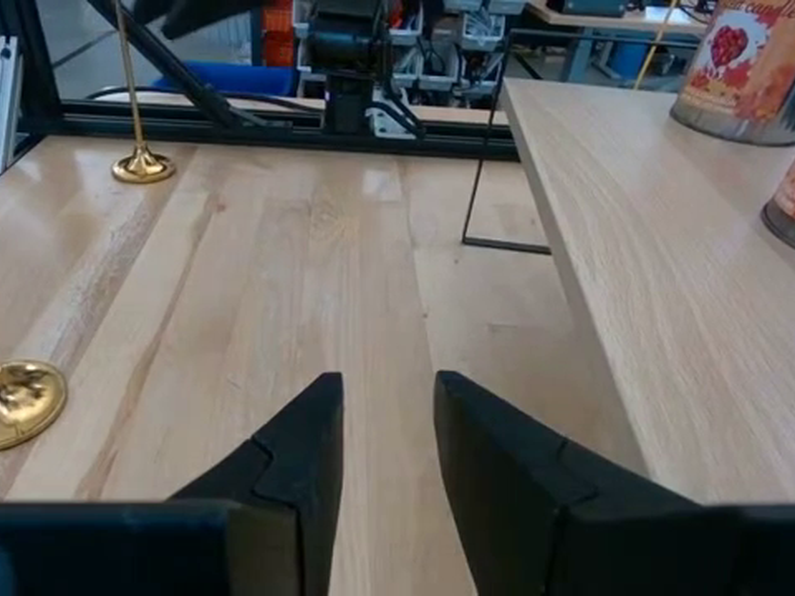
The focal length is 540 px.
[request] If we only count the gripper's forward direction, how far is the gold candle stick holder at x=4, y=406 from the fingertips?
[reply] 16.8 cm
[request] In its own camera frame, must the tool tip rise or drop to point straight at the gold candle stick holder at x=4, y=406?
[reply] Down
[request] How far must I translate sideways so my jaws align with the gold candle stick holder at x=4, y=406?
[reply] 20.0 cm left
